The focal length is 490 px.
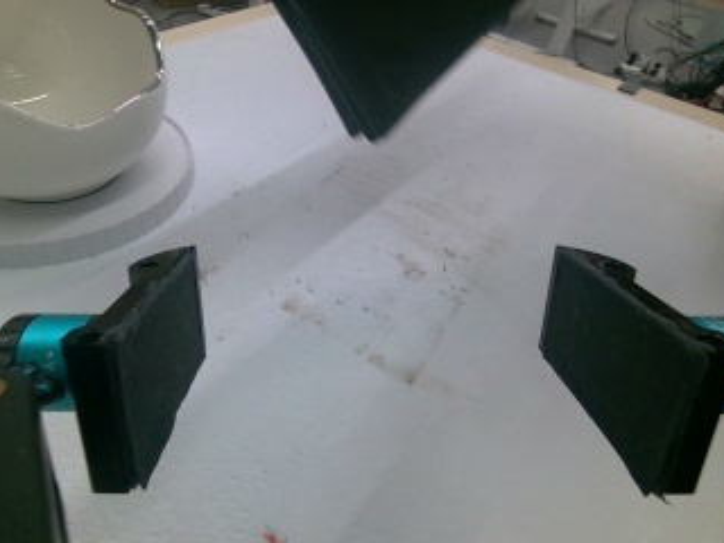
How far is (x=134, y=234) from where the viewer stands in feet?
0.867

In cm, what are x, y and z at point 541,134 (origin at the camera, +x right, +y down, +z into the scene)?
(16.0, -12.2, 44.9)

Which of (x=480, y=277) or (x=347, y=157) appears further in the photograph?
(x=347, y=157)

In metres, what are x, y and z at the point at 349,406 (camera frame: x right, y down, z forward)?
(-0.006, 0.059, 0.215)

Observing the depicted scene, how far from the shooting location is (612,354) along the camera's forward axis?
0.089 m

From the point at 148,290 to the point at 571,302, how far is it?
0.081 meters

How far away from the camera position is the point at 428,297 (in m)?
0.273

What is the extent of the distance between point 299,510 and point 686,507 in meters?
0.160

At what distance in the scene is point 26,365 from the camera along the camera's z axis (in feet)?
0.243

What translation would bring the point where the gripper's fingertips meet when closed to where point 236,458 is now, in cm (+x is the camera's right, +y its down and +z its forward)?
(-5.2, 6.6, 7.5)

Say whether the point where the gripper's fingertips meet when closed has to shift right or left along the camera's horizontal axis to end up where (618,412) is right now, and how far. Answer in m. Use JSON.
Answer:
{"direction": "right", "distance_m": 0.042}

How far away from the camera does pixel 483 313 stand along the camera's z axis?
0.270 meters

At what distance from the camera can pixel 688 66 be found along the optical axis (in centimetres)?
274.7

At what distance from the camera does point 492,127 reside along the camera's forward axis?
43.9cm

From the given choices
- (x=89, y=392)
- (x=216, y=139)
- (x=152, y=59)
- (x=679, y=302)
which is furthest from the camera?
(x=216, y=139)

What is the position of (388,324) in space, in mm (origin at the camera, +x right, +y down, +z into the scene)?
(13, 27, 253)

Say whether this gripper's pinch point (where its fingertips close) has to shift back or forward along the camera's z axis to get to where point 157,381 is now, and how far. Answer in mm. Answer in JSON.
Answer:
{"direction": "back", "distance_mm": 33}

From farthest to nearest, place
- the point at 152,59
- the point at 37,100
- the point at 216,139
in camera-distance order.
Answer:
the point at 216,139, the point at 37,100, the point at 152,59

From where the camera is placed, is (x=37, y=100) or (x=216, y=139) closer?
(x=37, y=100)

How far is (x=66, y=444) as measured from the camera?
7.09 inches

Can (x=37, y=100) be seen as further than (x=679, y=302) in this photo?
No

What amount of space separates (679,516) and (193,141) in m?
0.346

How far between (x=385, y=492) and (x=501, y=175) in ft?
0.878

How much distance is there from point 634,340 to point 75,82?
322 millimetres

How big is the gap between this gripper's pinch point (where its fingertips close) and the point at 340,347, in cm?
12.7

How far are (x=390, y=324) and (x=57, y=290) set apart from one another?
0.166m

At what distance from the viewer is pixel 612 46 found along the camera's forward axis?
2.923 m
